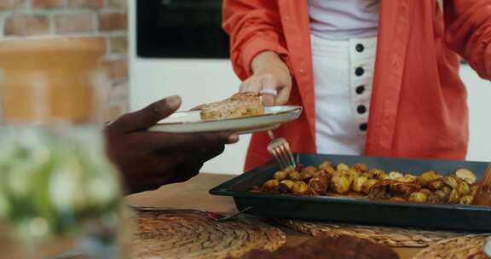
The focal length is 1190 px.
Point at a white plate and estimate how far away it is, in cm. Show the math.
Location: (229, 124)
Endpoints: (149, 129), (299, 116)
Apparent size = sqrt((299 - 149)**2 + (129 - 116)**2) = 151 px
True size ~ 22.2 cm
Depth = focal length * true size / apparent size = 1190 * 22.2 / 151 = 175.0 cm
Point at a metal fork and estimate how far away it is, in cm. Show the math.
Location: (193, 210)
Endpoints: (128, 205), (251, 208)
Apparent size = sqrt((251 - 128)**2 + (208 - 205)**2) = 123 px
True size ~ 18.8 cm
Depth = focal length * true size / apparent size = 1190 * 18.8 / 123 = 181.9 cm
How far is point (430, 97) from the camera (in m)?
2.29
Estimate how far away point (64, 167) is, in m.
1.09
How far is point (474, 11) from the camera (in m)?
2.26
